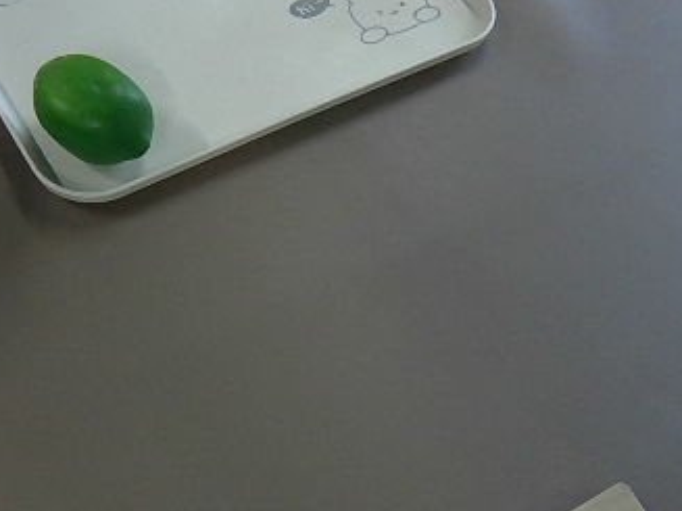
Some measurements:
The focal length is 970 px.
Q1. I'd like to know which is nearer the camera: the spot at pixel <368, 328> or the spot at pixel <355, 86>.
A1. the spot at pixel <368, 328>

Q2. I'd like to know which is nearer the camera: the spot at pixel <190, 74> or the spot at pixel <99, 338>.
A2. the spot at pixel <99, 338>

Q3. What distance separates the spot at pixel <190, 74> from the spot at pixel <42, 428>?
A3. 23.3 centimeters

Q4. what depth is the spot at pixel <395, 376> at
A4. 49.8 centimeters

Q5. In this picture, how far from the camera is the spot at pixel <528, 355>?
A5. 51.3 centimeters

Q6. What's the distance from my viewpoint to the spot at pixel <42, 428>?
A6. 46.3 centimeters

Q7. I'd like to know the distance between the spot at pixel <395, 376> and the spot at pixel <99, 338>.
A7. 15.2 centimeters

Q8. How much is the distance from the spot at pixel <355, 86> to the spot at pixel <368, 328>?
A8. 16.1 centimeters

